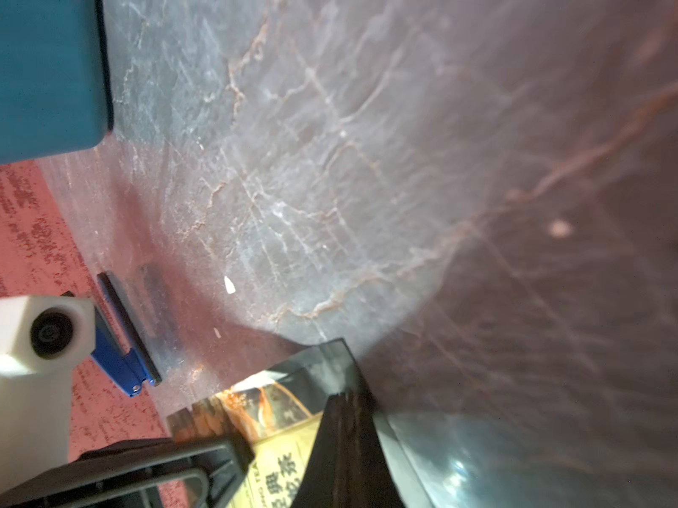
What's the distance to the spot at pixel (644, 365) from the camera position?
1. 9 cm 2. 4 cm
2
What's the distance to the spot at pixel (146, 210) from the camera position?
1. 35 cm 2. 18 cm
2
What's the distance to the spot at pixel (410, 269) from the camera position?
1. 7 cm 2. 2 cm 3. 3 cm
1
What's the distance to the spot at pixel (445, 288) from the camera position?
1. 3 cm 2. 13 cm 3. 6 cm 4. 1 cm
3
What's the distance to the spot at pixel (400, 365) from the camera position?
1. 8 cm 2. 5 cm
1
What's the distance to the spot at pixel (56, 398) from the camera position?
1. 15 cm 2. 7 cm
1
